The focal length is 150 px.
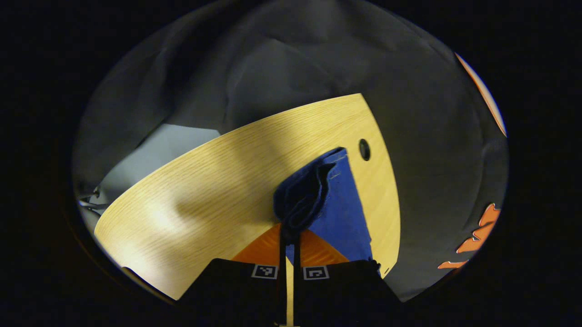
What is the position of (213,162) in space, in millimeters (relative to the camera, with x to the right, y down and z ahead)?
(-84, -5, 144)

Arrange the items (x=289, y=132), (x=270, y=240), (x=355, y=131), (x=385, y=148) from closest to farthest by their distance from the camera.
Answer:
1. (x=270, y=240)
2. (x=289, y=132)
3. (x=355, y=131)
4. (x=385, y=148)

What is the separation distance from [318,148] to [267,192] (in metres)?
0.12

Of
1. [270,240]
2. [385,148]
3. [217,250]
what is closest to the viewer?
[270,240]

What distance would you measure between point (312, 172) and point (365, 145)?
20.2 cm

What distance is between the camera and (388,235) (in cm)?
37.2

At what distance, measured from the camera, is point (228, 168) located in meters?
0.15

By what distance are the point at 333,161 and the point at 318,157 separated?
0.093 feet

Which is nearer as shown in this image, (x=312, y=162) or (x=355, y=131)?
(x=312, y=162)

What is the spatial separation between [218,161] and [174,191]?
2.69 inches

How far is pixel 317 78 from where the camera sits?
0.37 metres

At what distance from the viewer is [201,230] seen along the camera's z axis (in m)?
0.13

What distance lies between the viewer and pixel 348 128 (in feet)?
0.94

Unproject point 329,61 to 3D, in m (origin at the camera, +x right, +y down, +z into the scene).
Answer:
(0.108, -0.332, 0.294)

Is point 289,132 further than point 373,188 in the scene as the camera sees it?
No

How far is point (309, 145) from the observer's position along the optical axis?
0.723 feet

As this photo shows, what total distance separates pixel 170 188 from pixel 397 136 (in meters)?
0.51

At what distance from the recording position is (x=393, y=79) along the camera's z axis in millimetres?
230

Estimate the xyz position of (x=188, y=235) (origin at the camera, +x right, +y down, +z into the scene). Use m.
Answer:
(-0.118, 0.091, 0.119)

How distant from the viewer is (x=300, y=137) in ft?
0.71

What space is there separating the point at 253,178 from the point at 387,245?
1.836 feet

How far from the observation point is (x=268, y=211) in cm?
17.0

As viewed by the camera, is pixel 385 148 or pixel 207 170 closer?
pixel 207 170
